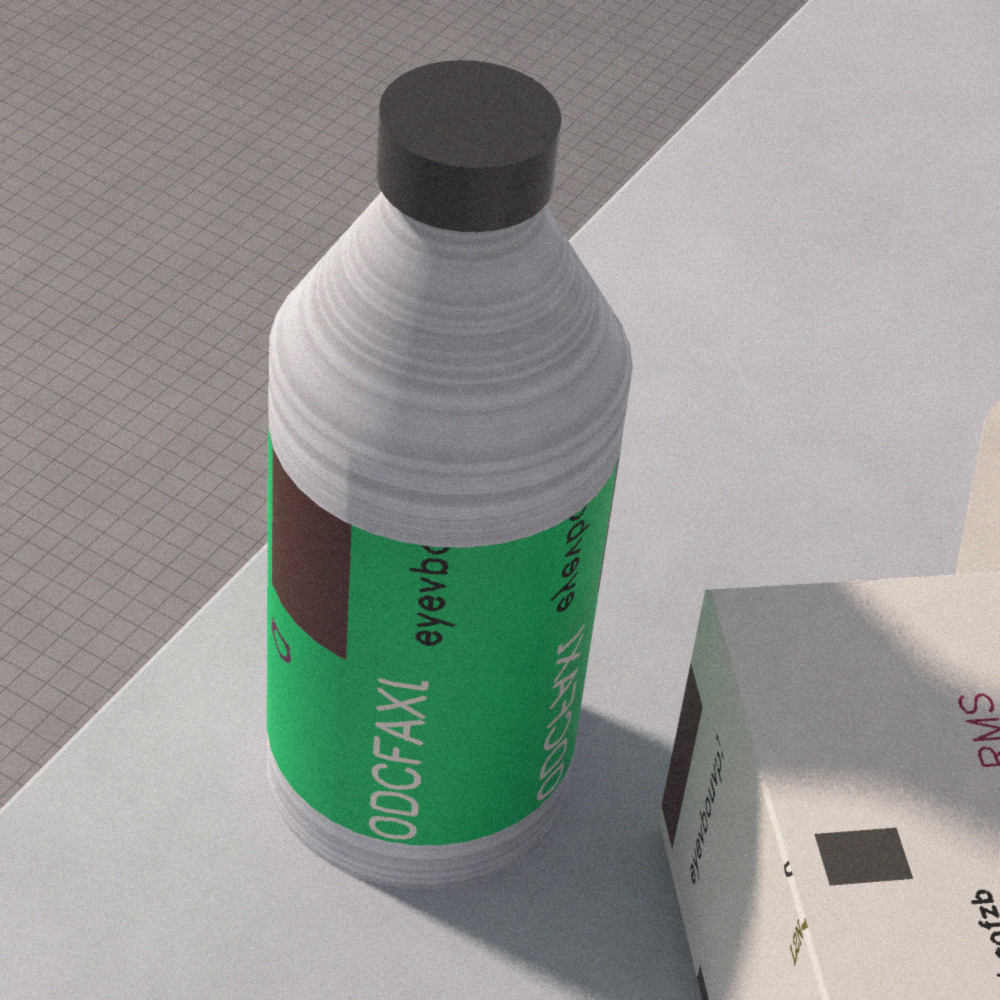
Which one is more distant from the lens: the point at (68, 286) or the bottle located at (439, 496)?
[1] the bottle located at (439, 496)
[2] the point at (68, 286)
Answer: [2]
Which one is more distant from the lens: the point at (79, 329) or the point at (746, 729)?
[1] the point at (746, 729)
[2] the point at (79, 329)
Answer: [2]
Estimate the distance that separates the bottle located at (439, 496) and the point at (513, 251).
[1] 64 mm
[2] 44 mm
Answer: [2]
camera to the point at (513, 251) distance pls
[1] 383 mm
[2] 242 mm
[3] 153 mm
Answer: [1]
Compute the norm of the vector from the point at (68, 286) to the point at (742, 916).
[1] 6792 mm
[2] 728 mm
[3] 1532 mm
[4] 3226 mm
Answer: [3]
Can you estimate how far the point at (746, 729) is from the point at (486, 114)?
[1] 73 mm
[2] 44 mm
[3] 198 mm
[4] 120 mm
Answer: [4]
